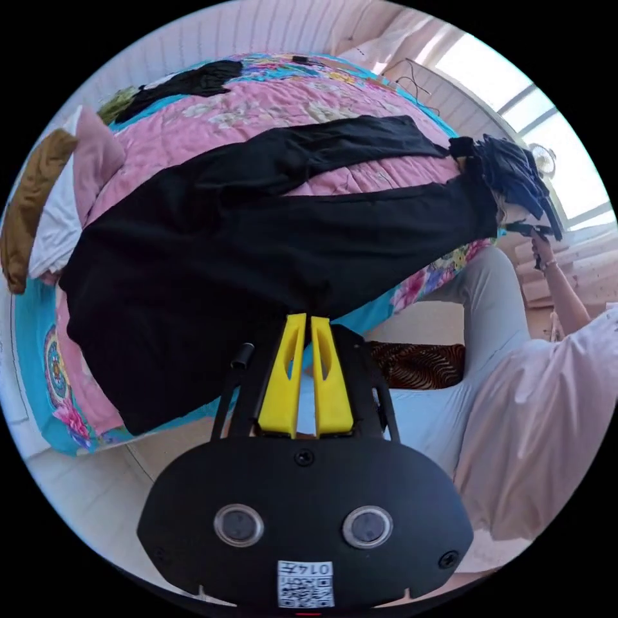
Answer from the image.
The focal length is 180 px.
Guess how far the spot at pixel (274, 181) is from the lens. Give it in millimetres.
Somewhere near 240 millimetres.
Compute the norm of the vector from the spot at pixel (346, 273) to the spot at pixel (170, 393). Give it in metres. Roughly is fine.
Approximately 0.31 metres.
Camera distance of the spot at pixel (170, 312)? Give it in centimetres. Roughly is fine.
Depth: 20 centimetres.
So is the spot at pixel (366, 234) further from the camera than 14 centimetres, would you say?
Yes
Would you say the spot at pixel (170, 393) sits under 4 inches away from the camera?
No
